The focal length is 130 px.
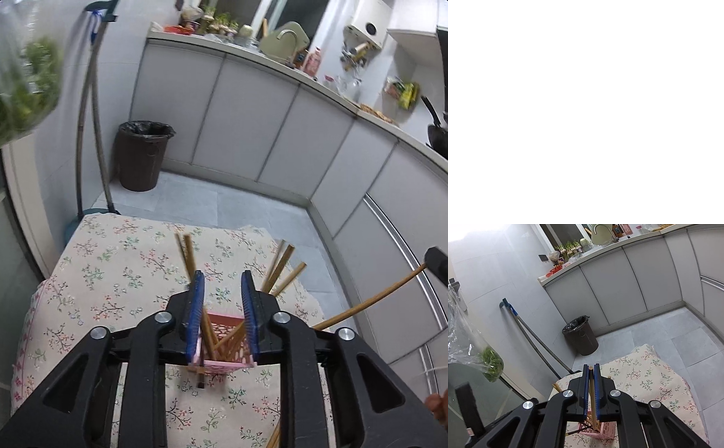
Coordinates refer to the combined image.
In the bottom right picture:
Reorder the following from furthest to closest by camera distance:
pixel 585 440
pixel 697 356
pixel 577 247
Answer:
pixel 577 247, pixel 697 356, pixel 585 440

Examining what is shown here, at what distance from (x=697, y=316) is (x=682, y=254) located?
559 mm

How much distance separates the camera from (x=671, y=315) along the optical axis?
1.022 meters

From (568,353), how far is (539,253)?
4.029 ft

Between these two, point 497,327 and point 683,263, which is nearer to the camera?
point 497,327

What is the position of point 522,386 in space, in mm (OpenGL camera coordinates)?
(-303, -237, -515)

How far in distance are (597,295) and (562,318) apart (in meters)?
0.438

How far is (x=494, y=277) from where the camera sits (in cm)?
63.1

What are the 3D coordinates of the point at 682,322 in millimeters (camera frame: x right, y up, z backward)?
(830, 119, -874)

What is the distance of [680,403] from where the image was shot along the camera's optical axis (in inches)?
10.48

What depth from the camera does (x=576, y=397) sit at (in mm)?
77

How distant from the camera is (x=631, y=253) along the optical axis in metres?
0.858

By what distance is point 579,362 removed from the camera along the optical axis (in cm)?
119.7

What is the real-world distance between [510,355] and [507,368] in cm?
17.1

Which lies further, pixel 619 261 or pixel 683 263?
pixel 619 261

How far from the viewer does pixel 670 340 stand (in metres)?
0.817

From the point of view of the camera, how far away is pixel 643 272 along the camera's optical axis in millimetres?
928

